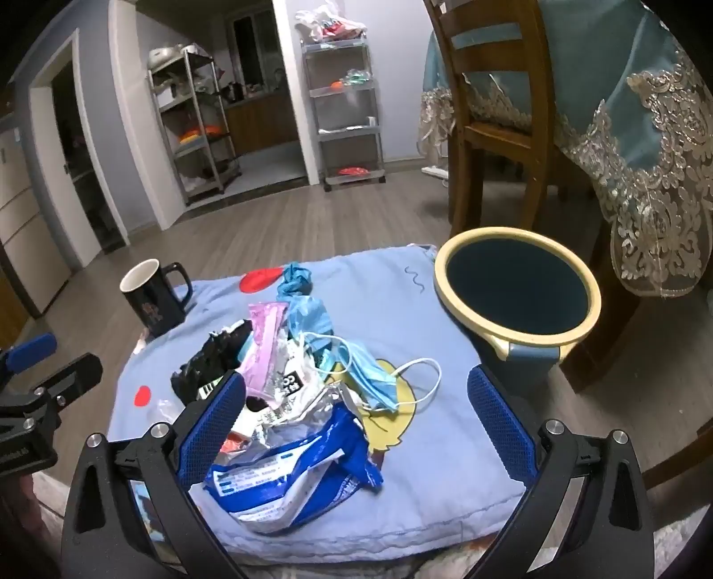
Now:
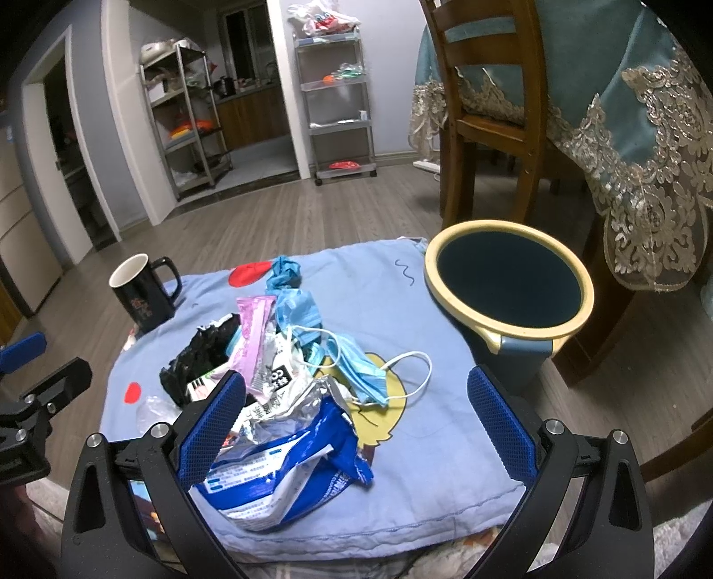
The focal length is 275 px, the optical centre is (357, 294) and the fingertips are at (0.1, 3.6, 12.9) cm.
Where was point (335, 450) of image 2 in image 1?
[346, 455]
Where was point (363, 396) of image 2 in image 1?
[374, 401]
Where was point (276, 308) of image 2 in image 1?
[288, 315]
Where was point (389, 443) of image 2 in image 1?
[398, 448]
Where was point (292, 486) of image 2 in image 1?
[303, 490]
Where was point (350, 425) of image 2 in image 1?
[361, 430]
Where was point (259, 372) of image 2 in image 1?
[271, 378]
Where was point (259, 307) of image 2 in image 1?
[271, 313]
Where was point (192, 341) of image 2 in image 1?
[204, 346]
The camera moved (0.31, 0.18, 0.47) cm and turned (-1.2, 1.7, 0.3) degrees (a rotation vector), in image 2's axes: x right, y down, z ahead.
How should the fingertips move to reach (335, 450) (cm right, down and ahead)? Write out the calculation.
In image 1: (346, 455)
Lens distortion: too large to triangulate
Estimated depth ≈ 18.3 cm
Right of the camera ≈ -1.7 cm
Down from the camera ≈ 11.8 cm
From the fingertips = (right, down, depth) - fingertips = (-1.7, 11.8, 18.3) - (0.1, 3.6, 12.9) = (-1.8, 8.2, 5.4) cm
Would closing now pinch that exact spot? no
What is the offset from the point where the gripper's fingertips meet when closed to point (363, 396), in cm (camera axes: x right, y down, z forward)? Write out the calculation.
In image 1: (374, 401)
Lens distortion: small
Without the rotation = (374, 401) rotated by (1.2, -1.7, -0.3) degrees = (366, 394)
Shift in x = 366 - 363 = 3 px, too small to triangulate
Estimated depth ≈ 24.8 cm
Right of the camera ≈ 0.6 cm
Down from the camera ≈ 9.7 cm
From the fingertips = (right, down, depth) - fingertips = (0.6, 9.7, 24.8) - (0.1, 3.6, 12.9) = (0.5, 6.1, 11.9) cm
Would closing now pinch that exact spot? no
